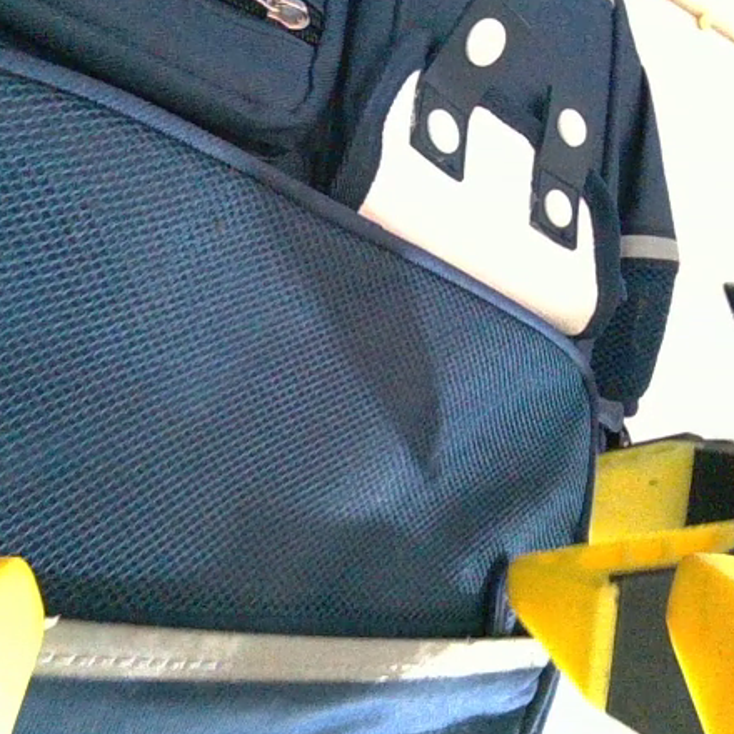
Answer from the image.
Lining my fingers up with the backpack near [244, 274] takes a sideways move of 24 mm left.
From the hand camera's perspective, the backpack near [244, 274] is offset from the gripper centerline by 23 mm up.
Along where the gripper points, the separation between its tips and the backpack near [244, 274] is 65 mm.
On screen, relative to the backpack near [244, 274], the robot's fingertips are lower.
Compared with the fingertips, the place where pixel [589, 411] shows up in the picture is higher.
